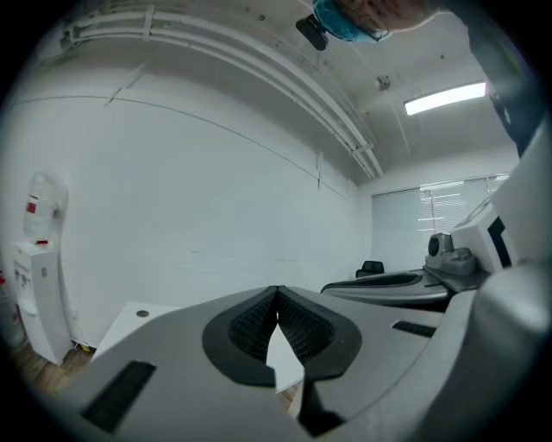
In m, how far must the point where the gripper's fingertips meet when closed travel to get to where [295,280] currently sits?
1.333

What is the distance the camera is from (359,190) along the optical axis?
2408 millimetres

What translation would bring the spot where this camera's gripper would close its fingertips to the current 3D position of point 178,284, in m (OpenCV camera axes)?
(-0.677, 0.372, 0.616)

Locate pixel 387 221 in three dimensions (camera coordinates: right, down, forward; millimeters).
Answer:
(1992, -22, 1919)

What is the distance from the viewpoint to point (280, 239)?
123.6 cm

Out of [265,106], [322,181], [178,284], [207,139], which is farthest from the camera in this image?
[322,181]

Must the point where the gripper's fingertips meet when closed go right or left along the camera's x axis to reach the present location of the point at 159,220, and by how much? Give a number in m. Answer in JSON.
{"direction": "left", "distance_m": 0.780}

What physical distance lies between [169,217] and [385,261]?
9.620ft

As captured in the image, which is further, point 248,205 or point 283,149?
point 283,149

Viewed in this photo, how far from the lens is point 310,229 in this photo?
1.489 m

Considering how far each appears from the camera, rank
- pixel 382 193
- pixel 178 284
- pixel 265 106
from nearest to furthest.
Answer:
pixel 178 284
pixel 265 106
pixel 382 193

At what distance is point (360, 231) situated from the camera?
7.396ft

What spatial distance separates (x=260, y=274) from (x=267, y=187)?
79.1cm

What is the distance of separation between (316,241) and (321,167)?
3.398 ft

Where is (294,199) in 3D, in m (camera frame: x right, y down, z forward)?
(0.195, -0.244, 1.372)

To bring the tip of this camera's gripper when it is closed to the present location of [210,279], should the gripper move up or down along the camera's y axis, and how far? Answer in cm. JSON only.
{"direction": "down", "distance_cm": 36.2}

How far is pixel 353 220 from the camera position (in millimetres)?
2191

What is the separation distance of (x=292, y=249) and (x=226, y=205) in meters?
0.767

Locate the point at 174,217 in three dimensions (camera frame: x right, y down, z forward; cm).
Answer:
(-68.5, -3.7, 75.1)

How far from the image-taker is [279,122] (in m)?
1.356

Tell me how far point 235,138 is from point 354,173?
2484 mm

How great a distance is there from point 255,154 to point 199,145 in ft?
1.635

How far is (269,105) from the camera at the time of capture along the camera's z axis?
1.295m

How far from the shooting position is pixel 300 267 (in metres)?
1.359

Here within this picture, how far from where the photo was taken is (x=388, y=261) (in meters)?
1.798

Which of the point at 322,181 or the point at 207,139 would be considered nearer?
the point at 207,139

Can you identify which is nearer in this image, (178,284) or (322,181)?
(178,284)
